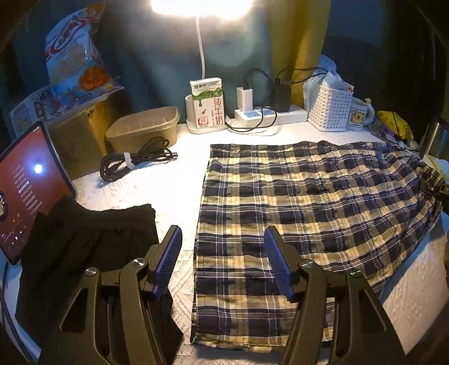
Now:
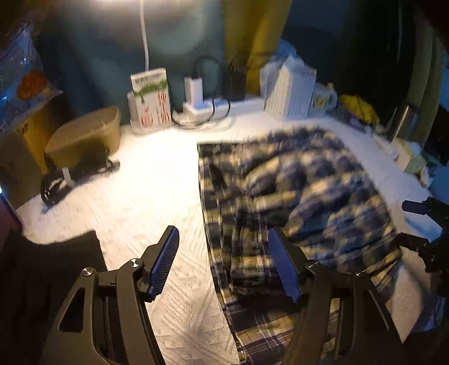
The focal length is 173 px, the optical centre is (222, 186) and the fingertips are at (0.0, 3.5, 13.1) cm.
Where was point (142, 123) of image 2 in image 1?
[199, 123]
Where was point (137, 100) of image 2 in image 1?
[195, 103]
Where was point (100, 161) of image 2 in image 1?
[159, 151]
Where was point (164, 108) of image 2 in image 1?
[218, 112]
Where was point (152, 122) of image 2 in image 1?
[208, 123]
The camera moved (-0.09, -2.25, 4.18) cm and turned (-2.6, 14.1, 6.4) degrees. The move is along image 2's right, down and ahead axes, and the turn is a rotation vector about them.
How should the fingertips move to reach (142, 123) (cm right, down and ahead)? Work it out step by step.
Match in image 1: (199, 123)
Lens distortion: too large to triangulate
Depth ≈ 28.5 cm
Right of the camera ≈ -15.0 cm
Down from the camera ≈ -11.9 cm
From the fingertips = (right, down, depth) − fingertips = (-15.0, -11.9, 28.5) − (0.0, 3.5, 13.1) = (-15.0, -15.4, 15.4) cm
Is that point where the fingertips would close? no
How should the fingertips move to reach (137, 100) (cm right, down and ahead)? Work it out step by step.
Match in image 1: (195, 103)
Lens distortion: too large to triangulate
Depth ≈ 24.9 cm
Right of the camera ≈ -15.0 cm
Down from the camera ≈ -15.1 cm
From the fingertips = (right, down, depth) − fingertips = (-15.0, -15.1, 24.9) − (0.0, 3.5, 13.1) = (-15.0, -18.6, 11.8) cm
Is that point where the fingertips would close? no
